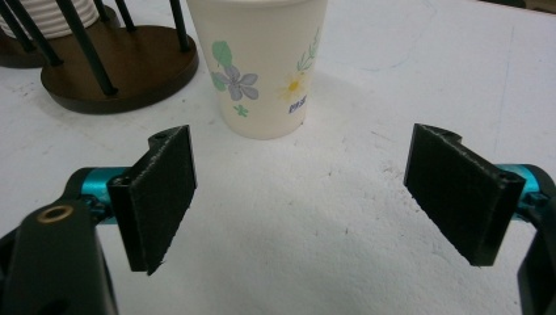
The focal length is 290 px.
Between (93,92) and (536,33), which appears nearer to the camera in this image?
(93,92)

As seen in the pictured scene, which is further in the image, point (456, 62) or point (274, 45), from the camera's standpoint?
point (456, 62)

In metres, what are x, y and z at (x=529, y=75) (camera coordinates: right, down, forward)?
(0.188, -0.061, 0.212)

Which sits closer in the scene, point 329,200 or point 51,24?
point 329,200

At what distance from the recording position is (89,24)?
0.244m

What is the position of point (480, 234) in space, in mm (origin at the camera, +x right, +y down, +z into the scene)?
(52, 20, 73)

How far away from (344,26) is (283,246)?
0.733 ft

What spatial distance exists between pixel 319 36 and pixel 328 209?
0.082 m

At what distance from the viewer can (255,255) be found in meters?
0.121

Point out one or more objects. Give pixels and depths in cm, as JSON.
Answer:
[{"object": "single cup", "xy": [262, 62], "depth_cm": 12.6}]

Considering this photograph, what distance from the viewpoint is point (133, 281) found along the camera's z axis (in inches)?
4.47

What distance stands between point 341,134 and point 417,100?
66mm

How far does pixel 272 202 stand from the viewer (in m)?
0.138

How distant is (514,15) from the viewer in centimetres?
28.6

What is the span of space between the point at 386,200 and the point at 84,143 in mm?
170

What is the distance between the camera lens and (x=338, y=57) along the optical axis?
9.05 inches

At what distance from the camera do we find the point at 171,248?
123 mm

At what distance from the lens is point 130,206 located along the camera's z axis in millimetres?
67
